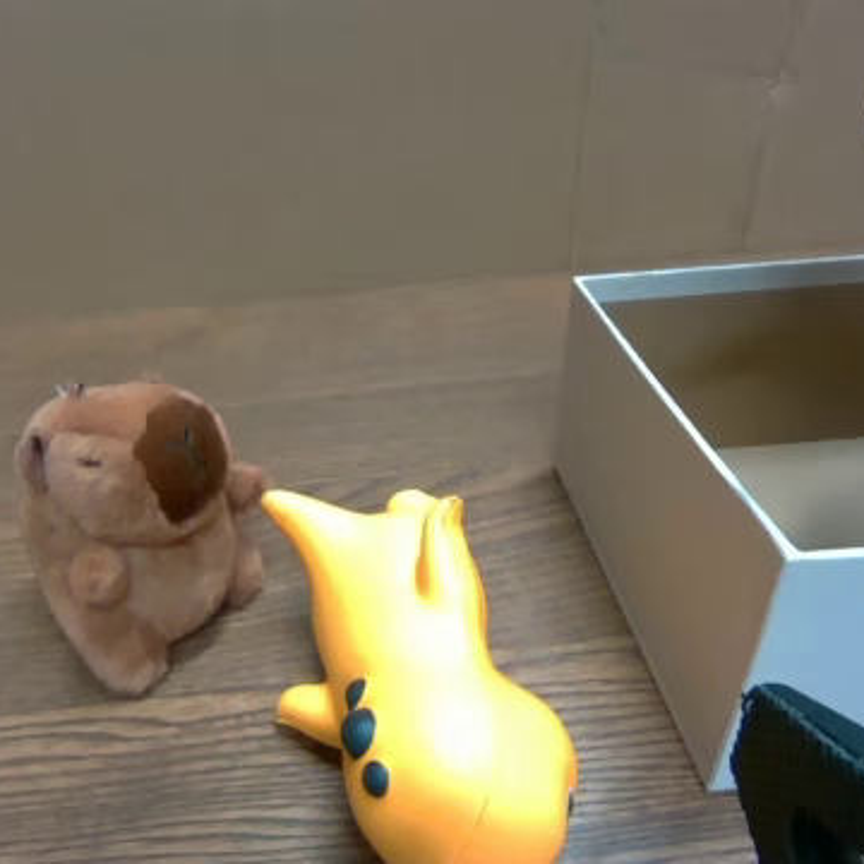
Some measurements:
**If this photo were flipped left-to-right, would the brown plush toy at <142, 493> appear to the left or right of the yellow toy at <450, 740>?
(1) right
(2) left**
(1) right

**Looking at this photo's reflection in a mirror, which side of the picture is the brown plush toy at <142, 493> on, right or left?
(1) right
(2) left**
(1) right

